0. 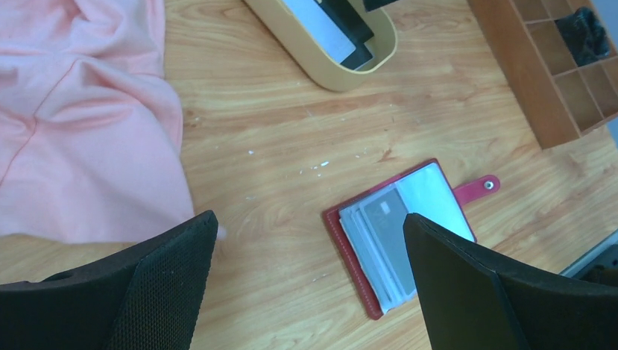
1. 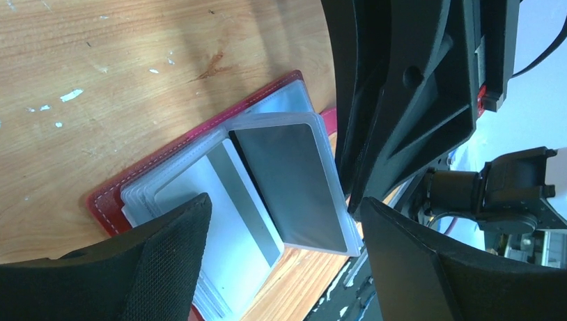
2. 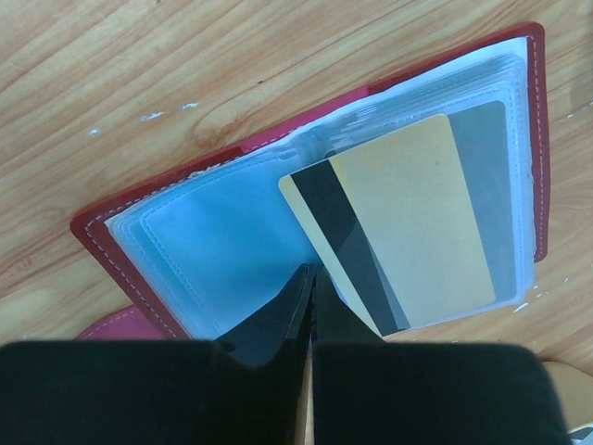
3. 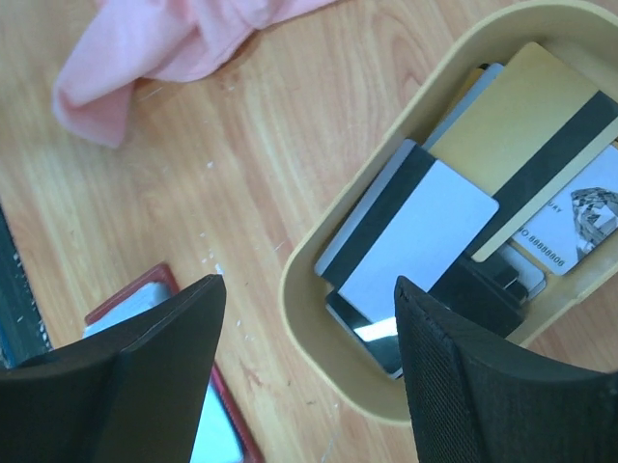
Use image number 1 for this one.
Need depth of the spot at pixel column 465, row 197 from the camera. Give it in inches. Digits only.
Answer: 14.3
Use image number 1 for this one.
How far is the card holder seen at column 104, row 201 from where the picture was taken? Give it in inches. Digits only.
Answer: 5.2
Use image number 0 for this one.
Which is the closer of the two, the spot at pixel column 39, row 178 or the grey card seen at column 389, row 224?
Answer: spot at pixel column 39, row 178
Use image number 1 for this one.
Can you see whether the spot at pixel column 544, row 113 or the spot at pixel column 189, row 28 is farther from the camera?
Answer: spot at pixel column 544, row 113
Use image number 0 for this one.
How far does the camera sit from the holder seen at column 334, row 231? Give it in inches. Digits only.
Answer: 11.1
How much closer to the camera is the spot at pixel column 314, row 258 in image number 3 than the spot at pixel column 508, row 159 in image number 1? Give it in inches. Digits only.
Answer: 4.6
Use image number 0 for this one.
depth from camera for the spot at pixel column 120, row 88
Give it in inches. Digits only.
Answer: 8.5
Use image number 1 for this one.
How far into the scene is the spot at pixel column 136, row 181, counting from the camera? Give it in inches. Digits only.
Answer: 5.4
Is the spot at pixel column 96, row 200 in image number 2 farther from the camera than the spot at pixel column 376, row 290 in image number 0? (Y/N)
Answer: N
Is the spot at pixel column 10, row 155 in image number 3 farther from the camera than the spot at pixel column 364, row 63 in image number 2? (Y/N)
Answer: Y
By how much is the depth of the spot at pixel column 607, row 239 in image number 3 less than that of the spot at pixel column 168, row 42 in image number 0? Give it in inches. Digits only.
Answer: 3.9
